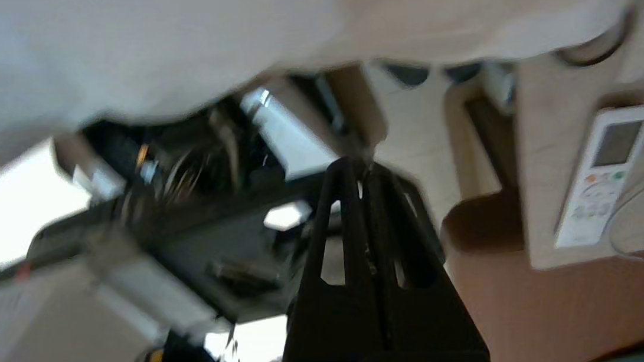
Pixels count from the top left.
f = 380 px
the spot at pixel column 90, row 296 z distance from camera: 37 cm
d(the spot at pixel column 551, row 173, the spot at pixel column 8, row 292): 61 cm
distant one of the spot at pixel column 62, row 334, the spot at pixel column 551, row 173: the spot at pixel column 551, row 173
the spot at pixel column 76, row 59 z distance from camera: 23 cm
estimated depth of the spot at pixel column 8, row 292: 40 cm
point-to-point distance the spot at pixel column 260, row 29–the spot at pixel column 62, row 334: 34 cm
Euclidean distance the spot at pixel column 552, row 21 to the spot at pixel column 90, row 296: 44 cm
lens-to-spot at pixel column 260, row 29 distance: 19 cm
